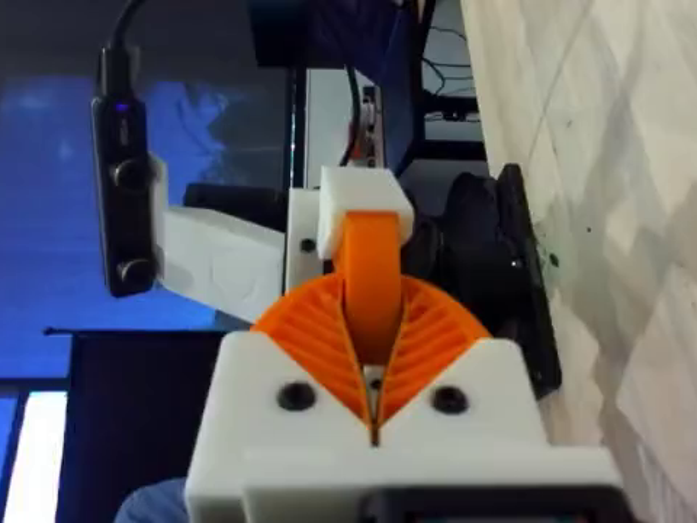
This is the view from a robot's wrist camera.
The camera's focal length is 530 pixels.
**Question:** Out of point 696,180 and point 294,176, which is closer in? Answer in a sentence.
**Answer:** Comparing point 696,180 with point 294,176, the nearer to the camera is point 696,180.

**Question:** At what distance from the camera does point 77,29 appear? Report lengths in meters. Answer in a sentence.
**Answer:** The camera depth at point 77,29 is 2.99 meters.

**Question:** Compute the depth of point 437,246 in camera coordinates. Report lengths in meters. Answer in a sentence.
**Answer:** Relative to the camera, point 437,246 sits at a depth of 0.36 meters.

